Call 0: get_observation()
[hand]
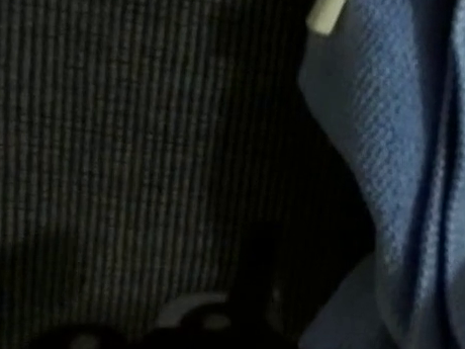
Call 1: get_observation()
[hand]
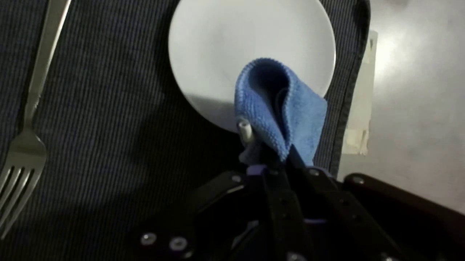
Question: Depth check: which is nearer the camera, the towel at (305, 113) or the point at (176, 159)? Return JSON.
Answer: {"estimate": "towel at (305, 113)"}

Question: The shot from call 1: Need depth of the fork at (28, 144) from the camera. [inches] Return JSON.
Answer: {"estimate_in": 7.6}

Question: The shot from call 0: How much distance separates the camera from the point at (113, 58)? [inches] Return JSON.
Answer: {"estimate_in": 8.1}

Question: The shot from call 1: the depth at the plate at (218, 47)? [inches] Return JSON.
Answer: {"estimate_in": 8.4}

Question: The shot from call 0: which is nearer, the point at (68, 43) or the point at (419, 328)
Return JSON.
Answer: {"estimate": "point at (419, 328)"}

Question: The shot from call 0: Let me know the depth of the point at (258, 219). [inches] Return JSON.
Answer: {"estimate_in": 8.6}

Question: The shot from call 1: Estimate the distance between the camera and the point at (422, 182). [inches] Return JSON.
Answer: {"estimate_in": 10.4}

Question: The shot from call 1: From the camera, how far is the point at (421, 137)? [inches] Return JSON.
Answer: {"estimate_in": 10.3}

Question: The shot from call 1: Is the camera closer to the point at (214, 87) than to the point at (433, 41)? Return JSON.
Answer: {"estimate": true}

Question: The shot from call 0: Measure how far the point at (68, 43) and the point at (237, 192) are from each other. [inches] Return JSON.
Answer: {"estimate_in": 2.4}

